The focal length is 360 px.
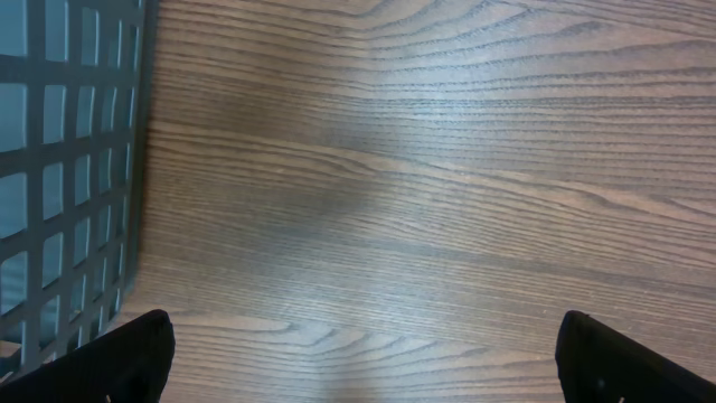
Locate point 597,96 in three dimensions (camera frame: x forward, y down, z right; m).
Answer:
(0.278, -0.082, 0.184)

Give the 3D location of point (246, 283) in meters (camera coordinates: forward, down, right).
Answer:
(0.316, 0.071, -0.099)

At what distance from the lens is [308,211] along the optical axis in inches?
11.81

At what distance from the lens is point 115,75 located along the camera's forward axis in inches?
8.37

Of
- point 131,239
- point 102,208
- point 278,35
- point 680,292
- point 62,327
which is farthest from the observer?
point 680,292

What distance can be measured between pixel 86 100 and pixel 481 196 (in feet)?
0.889

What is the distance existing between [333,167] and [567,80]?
19.1cm

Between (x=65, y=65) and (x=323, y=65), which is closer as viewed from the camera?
(x=65, y=65)

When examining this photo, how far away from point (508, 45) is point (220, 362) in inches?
14.35

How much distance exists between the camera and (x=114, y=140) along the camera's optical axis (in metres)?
0.229

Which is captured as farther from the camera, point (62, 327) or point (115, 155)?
point (115, 155)

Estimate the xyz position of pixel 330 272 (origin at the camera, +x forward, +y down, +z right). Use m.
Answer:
(0.314, 0.060, -0.025)

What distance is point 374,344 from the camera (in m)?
0.334

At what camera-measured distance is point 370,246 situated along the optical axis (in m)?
0.309

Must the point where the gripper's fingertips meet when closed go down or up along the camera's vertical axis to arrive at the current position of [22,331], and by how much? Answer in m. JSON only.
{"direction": "down", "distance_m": 0.027}

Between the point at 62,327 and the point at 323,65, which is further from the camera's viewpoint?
the point at 323,65

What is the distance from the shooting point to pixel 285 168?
0.953ft

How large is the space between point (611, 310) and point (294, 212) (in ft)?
0.978

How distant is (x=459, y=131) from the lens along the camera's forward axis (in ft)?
0.932

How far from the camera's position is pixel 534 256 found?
0.313 meters

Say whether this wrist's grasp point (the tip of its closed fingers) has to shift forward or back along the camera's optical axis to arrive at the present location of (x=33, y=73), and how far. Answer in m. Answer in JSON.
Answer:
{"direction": "forward", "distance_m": 0.052}

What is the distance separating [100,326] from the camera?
0.250m

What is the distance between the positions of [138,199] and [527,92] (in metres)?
0.316

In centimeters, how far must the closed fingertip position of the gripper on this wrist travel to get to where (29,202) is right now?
16.1

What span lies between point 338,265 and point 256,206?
0.085m

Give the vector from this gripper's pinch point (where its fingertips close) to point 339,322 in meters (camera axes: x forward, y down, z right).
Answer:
(0.232, 0.075, -0.017)

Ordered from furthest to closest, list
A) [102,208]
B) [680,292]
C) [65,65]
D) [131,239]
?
1. [680,292]
2. [131,239]
3. [102,208]
4. [65,65]
